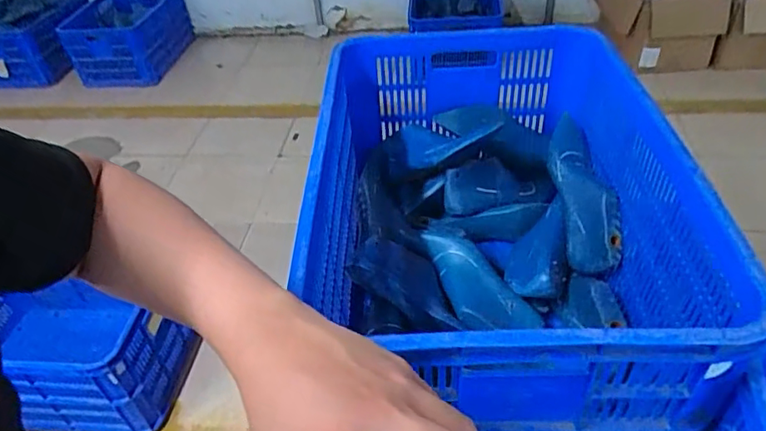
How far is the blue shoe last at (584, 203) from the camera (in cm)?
84.4
